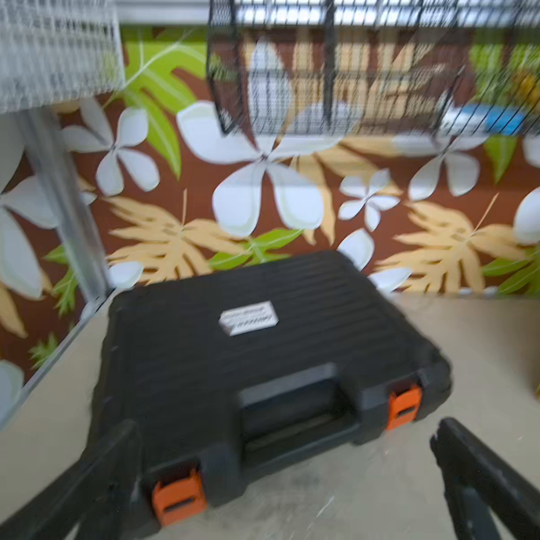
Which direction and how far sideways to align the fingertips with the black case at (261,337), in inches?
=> 1.4 in left
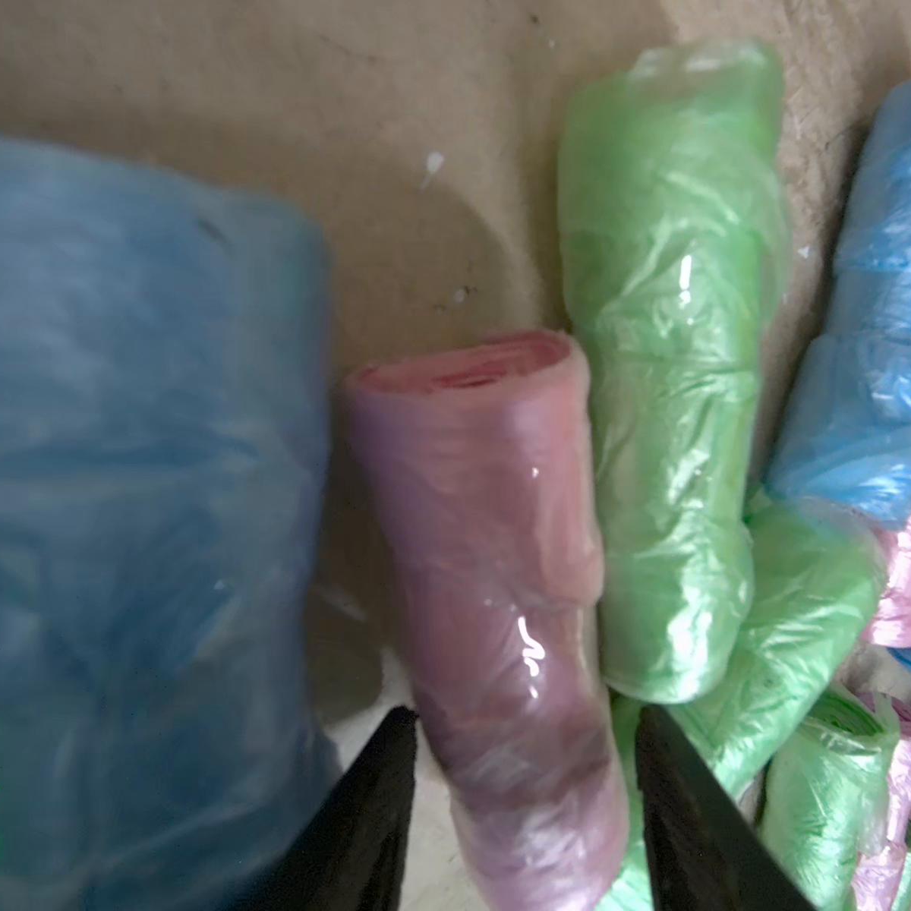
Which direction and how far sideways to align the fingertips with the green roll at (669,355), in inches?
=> 0.9 in right
